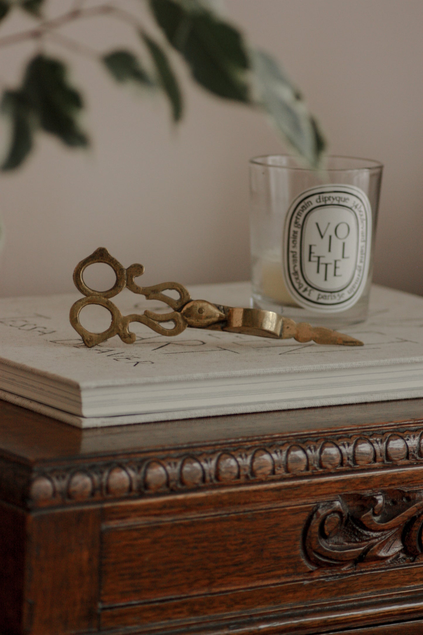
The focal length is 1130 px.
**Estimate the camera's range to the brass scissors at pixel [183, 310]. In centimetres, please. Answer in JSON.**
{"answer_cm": 60.4}

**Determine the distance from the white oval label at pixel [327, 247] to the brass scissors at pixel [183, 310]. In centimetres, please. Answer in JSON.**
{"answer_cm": 10.0}

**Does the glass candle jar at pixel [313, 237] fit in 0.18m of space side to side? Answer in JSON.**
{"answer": true}

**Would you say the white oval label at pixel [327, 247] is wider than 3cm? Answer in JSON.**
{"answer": true}

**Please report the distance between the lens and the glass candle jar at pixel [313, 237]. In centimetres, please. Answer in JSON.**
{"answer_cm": 65.0}

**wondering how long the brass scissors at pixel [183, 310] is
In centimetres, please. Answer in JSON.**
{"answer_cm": 15.4}

